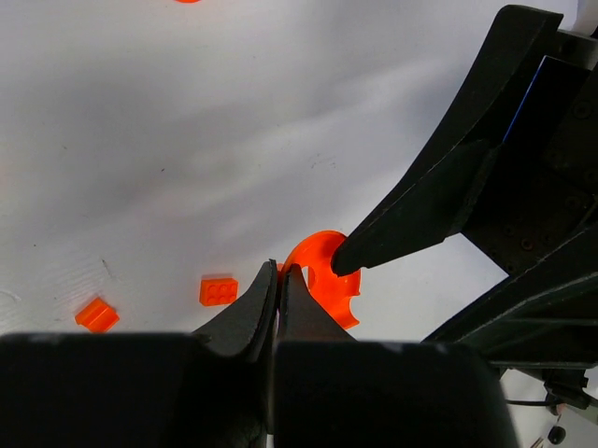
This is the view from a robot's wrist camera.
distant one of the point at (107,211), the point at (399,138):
the point at (399,138)
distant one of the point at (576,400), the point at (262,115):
the point at (576,400)
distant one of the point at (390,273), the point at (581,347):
the point at (390,273)
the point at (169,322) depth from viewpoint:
240 mm
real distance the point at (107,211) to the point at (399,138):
260 mm
